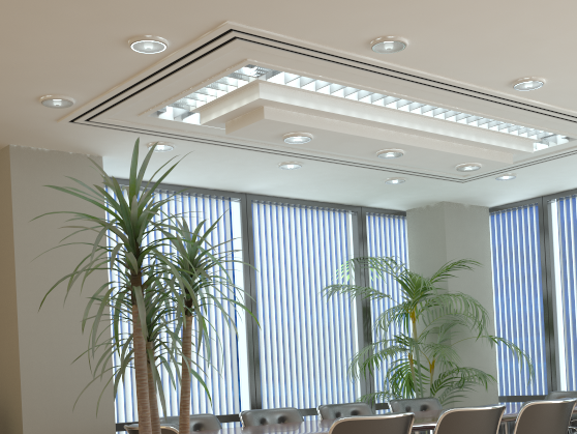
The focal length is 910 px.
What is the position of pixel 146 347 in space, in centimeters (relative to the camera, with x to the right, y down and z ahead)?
(-59, 53, 375)

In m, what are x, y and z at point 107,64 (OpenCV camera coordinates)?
(-1.09, -0.90, 5.78)

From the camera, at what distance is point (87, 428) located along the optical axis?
289 inches

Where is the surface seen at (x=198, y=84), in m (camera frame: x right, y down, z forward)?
(-0.58, -0.84, 6.20)

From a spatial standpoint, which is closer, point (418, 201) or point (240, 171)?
point (240, 171)

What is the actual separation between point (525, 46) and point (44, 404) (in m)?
4.44

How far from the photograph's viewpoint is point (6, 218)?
292 inches

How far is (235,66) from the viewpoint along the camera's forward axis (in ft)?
19.3

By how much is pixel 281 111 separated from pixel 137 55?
120 centimetres

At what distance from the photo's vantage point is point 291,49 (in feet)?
18.4

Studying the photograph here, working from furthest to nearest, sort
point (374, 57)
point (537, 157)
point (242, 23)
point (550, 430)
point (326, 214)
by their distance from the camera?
point (326, 214) → point (537, 157) → point (550, 430) → point (374, 57) → point (242, 23)

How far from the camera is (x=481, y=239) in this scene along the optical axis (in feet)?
35.5

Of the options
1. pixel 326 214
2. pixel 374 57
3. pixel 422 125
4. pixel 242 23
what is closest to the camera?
pixel 242 23

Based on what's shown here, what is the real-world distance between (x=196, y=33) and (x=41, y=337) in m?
3.10

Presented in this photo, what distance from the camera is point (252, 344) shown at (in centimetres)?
932

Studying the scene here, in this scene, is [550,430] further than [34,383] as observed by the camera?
No

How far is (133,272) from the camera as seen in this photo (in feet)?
11.8

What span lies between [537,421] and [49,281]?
3.96m

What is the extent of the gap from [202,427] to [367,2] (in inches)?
145

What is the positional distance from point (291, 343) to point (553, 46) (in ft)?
16.1

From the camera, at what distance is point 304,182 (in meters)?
9.24

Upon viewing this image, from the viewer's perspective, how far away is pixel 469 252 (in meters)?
10.7

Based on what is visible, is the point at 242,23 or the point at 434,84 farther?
the point at 434,84
